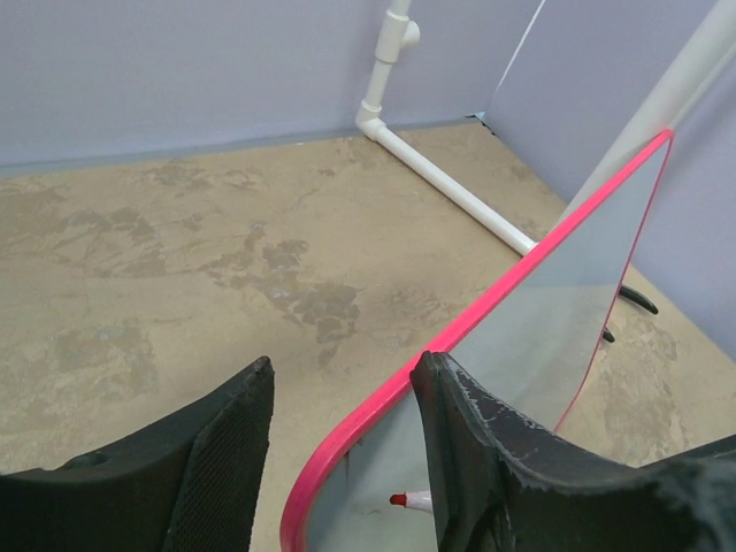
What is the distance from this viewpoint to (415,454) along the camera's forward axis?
6.52 inches

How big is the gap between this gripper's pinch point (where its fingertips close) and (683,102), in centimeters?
34.4

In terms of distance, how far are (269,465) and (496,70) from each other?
2.738ft

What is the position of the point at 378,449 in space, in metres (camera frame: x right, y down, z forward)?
(0.003, 0.052, 0.147)

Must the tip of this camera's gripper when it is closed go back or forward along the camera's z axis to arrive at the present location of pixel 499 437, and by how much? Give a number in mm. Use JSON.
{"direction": "back", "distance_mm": 62}

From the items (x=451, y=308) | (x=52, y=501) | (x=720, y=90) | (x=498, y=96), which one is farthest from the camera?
(x=498, y=96)

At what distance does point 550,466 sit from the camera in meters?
0.072

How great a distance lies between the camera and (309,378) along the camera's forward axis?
0.477 meters

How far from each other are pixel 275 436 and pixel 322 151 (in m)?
0.443

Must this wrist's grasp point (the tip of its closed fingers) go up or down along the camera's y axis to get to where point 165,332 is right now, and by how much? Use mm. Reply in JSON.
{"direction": "down", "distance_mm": 28}

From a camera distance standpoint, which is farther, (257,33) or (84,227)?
(257,33)

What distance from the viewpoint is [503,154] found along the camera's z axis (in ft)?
2.971

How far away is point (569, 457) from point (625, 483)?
4.0 cm

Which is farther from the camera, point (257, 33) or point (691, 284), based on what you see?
point (691, 284)

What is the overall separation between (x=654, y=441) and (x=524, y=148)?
601 mm

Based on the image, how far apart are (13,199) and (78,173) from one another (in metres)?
0.073

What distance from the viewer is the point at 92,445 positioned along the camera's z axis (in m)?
0.382

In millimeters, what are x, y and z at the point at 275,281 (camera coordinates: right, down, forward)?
(-101, 6, 544)

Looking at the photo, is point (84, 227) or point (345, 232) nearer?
point (84, 227)

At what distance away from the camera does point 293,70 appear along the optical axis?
2.254 ft

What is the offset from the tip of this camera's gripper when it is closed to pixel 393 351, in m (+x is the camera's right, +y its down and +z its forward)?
(0.032, 0.055, 0.383)

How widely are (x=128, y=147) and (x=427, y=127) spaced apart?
50.9 cm

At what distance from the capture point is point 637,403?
59.2 centimetres

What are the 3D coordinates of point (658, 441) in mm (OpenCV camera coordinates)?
(340, 193, 563)

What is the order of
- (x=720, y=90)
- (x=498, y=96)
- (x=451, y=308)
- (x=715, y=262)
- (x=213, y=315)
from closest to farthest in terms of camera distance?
(x=213, y=315) → (x=451, y=308) → (x=720, y=90) → (x=715, y=262) → (x=498, y=96)

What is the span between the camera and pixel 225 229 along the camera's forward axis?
57.2cm

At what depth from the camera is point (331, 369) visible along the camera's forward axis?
49.3cm
